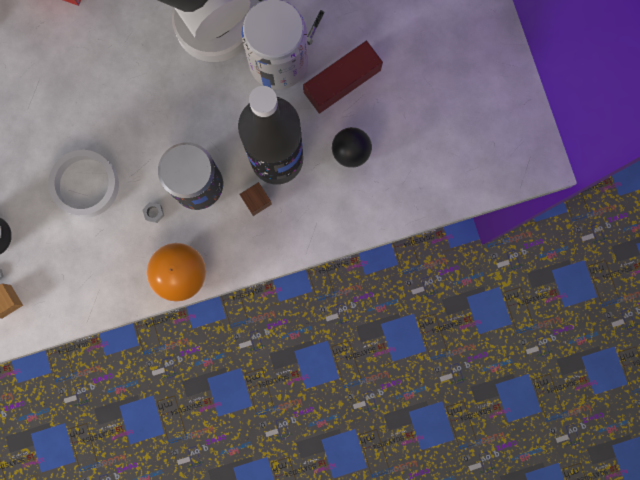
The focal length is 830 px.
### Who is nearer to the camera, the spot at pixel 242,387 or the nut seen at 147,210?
Closer: the nut seen at 147,210

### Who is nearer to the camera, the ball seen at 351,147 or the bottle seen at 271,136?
Closer: the bottle

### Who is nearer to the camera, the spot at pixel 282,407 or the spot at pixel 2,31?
Closer: the spot at pixel 2,31

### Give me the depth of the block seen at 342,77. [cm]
Estimated at 116.3 cm.

